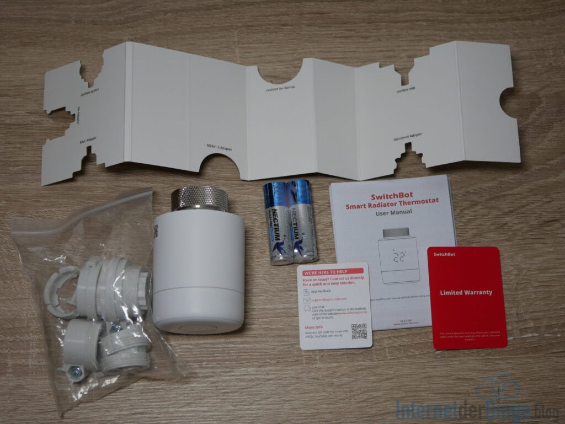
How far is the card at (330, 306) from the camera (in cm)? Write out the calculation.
Edges: (334, 263), (334, 349)
Real span ≈ 5.2 cm
Span in the image = 349 − 263 = 86 px
Focal length ≈ 980 px
Distance from the camera = focal length × real span / span in the image = 980 × 5.2 / 86 = 59.3 cm
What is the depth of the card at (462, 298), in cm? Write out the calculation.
Edges: (467, 246), (467, 349)
Real span ≈ 6.2 cm
Span in the image = 349 − 246 = 103 px
Distance from the camera = focal length × real span / span in the image = 980 × 6.2 / 103 = 59.0 cm
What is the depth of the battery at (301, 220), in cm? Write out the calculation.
Edges: (299, 179), (306, 262)
Real span ≈ 5.1 cm
Span in the image = √((306 − 299)² + (262 − 179)²) = 83 px
Distance from the camera = focal length × real span / span in the image = 980 × 5.1 / 83 = 60.2 cm
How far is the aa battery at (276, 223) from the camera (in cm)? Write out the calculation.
Edges: (274, 181), (282, 265)
Real span ≈ 5.2 cm
Span in the image = √((282 − 274)² + (265 − 181)²) = 84 px
Distance from the camera = focal length × real span / span in the image = 980 × 5.2 / 84 = 60.7 cm
